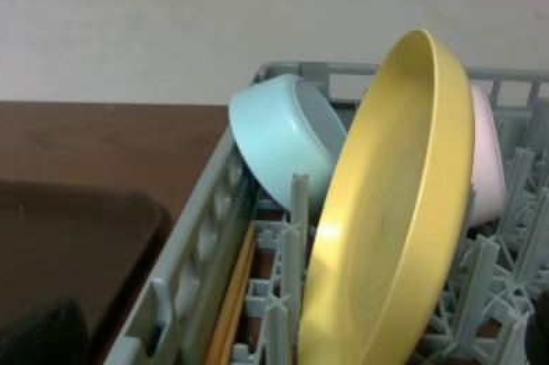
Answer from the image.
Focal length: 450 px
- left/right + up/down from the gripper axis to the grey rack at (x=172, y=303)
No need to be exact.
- Left 6 centimetres, then down 7 centimetres
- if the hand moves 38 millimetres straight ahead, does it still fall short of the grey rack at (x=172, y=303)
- Yep
